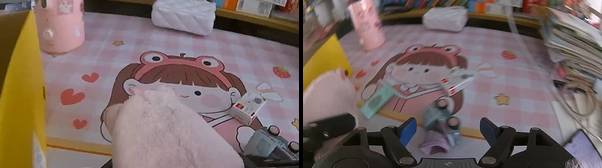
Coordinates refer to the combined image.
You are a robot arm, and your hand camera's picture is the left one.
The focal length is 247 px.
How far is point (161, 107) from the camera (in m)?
0.131
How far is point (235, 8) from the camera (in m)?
0.532
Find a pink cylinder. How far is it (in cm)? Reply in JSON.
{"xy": [59, 3], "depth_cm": 31.5}
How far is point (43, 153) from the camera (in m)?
0.211
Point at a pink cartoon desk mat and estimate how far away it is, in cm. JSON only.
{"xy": [212, 49], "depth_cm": 45.1}
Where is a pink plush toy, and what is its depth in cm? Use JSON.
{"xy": [170, 155], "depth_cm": 11.2}
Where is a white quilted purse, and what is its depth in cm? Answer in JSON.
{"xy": [183, 17], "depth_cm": 44.9}
